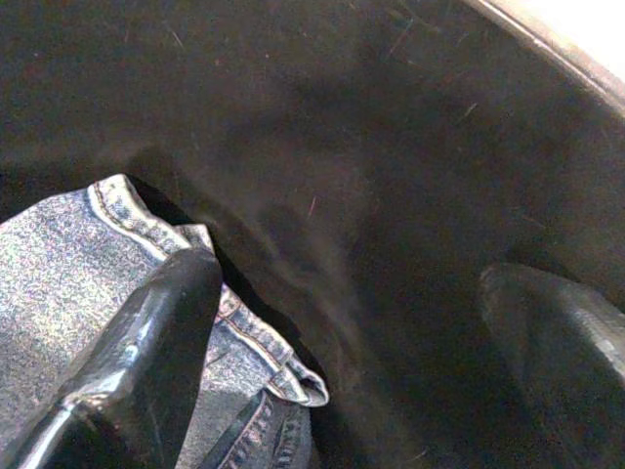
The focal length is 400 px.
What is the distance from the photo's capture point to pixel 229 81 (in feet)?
0.40

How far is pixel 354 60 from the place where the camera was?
10.3cm

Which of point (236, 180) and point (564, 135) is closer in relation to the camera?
point (564, 135)

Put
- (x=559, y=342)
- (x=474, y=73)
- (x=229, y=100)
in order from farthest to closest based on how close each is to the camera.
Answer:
(x=229, y=100) → (x=474, y=73) → (x=559, y=342)

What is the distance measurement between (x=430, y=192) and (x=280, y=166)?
0.05 m

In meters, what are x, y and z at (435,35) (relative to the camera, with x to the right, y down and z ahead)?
(0.028, -0.048, 0.094)

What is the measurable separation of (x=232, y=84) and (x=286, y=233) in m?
0.05

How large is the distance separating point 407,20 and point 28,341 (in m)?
0.16

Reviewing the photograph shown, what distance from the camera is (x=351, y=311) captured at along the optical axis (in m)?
0.15

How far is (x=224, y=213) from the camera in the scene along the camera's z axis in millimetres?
147

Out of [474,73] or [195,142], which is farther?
[195,142]

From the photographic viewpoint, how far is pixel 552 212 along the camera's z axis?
0.316ft

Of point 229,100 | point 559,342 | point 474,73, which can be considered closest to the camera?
point 559,342

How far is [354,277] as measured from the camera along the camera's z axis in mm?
140

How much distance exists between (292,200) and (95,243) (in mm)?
74

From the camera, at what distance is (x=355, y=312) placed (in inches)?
5.83

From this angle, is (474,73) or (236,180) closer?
(474,73)

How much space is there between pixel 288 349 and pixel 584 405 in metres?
0.11

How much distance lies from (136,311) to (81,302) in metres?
0.10

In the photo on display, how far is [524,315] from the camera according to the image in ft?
0.27

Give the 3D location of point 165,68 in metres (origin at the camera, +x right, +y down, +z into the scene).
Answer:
(-0.049, -0.054, 0.127)

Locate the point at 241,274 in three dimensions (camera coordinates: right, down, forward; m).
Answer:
(-0.031, 0.016, 0.159)

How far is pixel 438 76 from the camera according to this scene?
0.10 m
